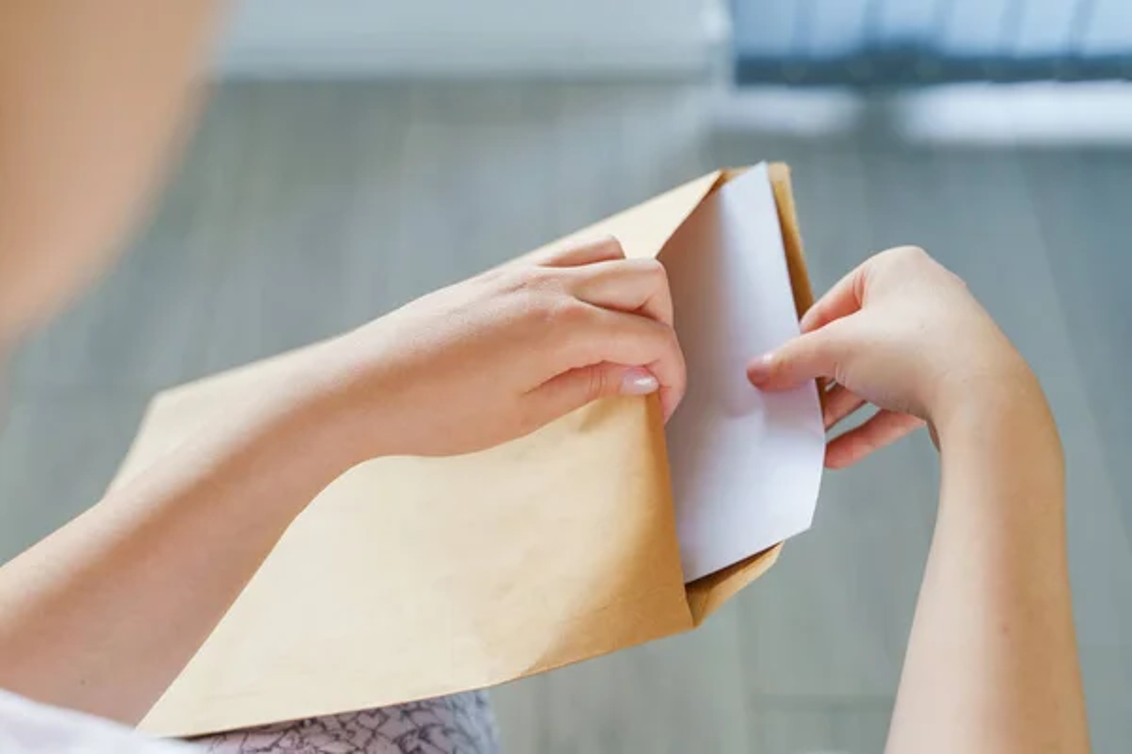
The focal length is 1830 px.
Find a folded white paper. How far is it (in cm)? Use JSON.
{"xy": [721, 406], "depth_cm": 65.3}
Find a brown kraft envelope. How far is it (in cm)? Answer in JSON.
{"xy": [461, 549], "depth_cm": 64.3}
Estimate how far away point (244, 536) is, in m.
0.621
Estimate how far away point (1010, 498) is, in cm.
57.1
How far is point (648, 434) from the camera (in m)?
0.635
